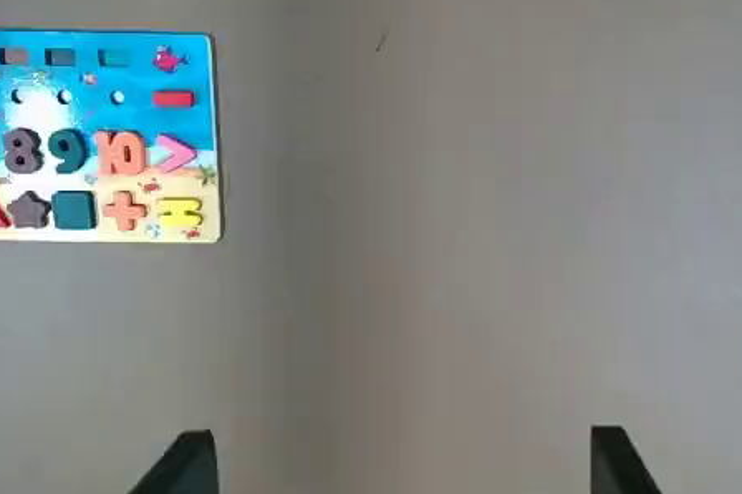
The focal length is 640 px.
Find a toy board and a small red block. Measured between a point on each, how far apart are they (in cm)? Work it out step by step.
Toy board: pixel (75, 136), depth ≈ 54.0 cm
Small red block: pixel (164, 96), depth ≈ 53.5 cm
Gap across the image ≈ 8.5 cm
Depth gap = 54.0 - 53.5 = 0.5 cm
Distance = √(gap across the image² + depth gap²) = √(8.5² + 0.5²) = 8.5 cm
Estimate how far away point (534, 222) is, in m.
0.56
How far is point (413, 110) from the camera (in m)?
0.54
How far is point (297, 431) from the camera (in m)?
0.60
